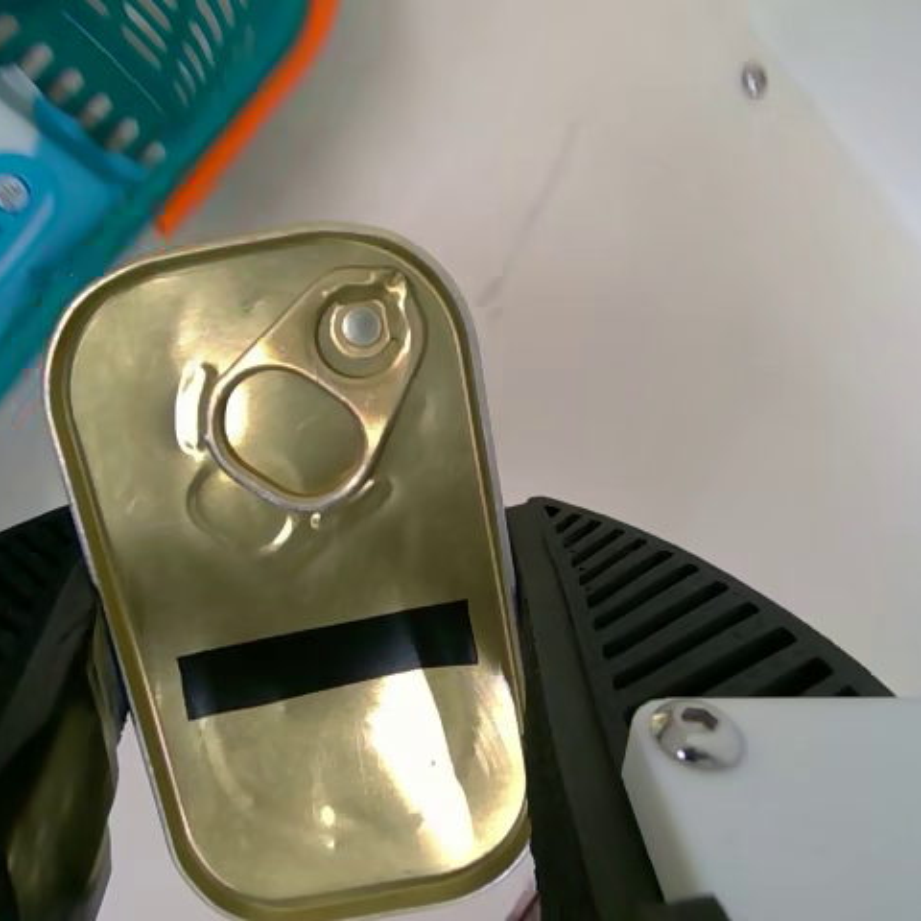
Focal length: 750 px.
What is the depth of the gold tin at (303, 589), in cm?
10.2
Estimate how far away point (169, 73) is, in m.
0.371
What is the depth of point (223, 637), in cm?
10.2
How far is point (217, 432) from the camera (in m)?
0.098
